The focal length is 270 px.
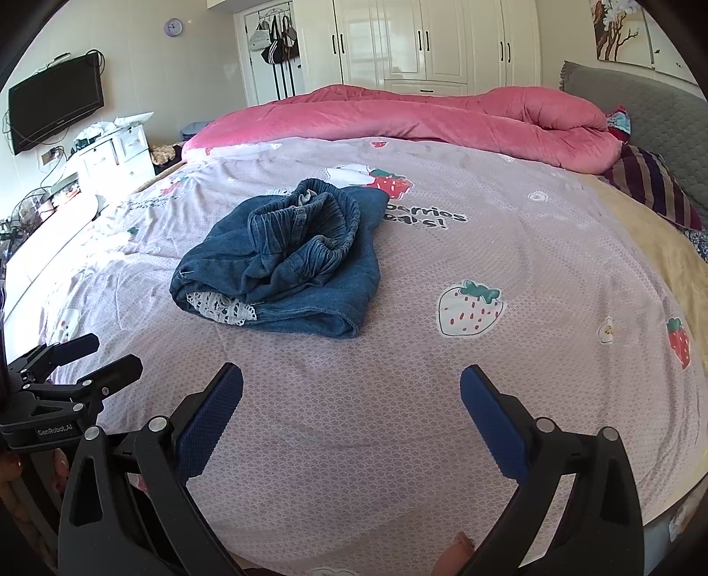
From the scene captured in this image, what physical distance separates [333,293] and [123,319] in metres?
0.268

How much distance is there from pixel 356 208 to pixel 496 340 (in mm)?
162

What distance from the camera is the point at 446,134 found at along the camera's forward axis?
57.8 cm

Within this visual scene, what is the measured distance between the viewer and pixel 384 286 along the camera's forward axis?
232 millimetres

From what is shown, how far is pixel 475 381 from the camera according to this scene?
0.094 meters

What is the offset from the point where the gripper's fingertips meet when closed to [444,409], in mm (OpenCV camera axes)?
(56, 34, 18)

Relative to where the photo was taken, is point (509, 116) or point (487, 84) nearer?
point (509, 116)

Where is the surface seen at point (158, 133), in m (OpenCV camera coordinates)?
(-1.631, -1.344, 1.569)

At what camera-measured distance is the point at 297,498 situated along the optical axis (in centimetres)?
11.9

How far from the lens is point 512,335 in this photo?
17.9 cm

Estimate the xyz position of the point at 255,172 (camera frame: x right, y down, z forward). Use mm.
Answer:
(-210, -264, 531)

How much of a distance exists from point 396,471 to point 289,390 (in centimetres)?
8.7

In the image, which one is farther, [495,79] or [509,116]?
[495,79]

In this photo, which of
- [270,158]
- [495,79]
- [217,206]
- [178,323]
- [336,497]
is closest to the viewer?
[336,497]

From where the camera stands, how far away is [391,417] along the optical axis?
0.149 metres

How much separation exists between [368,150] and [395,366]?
506 millimetres

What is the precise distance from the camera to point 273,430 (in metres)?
0.150

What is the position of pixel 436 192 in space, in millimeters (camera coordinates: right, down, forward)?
(128, -150, 376)

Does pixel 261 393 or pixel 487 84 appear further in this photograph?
pixel 487 84

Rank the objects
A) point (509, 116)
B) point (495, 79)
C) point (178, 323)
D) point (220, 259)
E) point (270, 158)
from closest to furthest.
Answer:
point (220, 259) → point (178, 323) → point (270, 158) → point (509, 116) → point (495, 79)

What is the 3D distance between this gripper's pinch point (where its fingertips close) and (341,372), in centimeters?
4.9

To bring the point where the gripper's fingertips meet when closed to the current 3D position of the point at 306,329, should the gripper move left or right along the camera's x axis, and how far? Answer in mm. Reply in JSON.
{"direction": "left", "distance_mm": 34}

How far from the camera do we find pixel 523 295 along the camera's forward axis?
20.9 centimetres

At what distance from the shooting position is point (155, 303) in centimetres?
25.7

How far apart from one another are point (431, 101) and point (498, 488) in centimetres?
129.2

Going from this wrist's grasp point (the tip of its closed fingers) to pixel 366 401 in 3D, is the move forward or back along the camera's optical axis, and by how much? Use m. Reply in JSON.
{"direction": "forward", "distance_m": 0.029}

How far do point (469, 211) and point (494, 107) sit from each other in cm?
77.8
